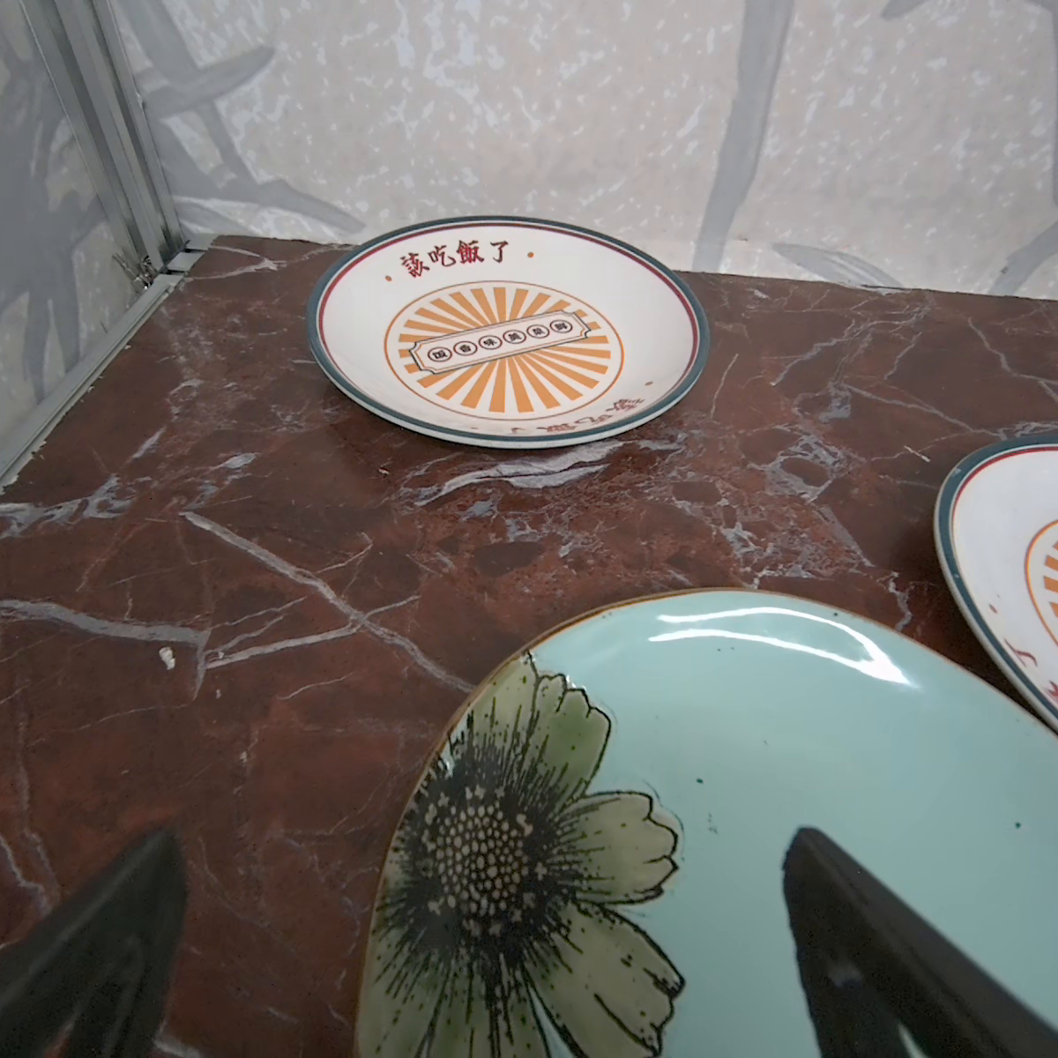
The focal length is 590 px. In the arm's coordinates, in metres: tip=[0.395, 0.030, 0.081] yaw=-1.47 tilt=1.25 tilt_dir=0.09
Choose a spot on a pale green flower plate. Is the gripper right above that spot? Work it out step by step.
Pale green flower plate: pixel (579, 920)
Spot straight below the gripper: (485, 948)
Error right in the picture ≈ 0.023 m
Error up in the picture ≈ 0.007 m
Picture right, in the arm's axes = (cos(yaw), sin(yaw)) = (cos(-1.47), sin(-1.47)) = (0.101, -0.995)
Picture up, in the arm's axes = (-sin(yaw), cos(yaw)) = (0.995, 0.101)
Move = error right · picture right + error up · picture up = 0.023 · (0.101, -0.995) + 0.007 · (0.995, 0.101) = (0.009, -0.022) m
New position = tip + move = (0.395, 0.030) + (0.009, -0.022) = (0.404, 0.008) m
Distance to move = √(0.009² + (-0.022)²) = 0.024 m
Lined up (within 0.02 m)? 0.024 ≥ 0.02, so no
